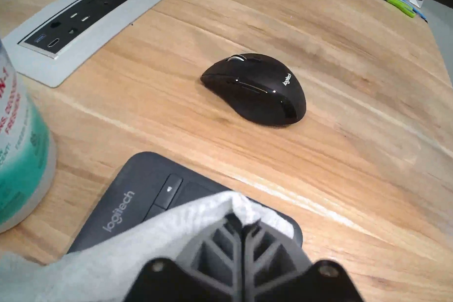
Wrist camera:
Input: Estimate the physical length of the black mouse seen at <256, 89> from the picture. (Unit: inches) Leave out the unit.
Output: 4
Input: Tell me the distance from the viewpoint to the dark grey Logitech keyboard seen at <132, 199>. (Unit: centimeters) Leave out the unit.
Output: 15
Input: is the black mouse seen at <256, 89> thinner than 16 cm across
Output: Yes.
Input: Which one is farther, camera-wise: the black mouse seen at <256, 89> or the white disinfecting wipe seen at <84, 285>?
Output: black mouse
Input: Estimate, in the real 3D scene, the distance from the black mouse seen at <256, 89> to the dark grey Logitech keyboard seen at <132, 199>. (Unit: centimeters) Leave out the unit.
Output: 13
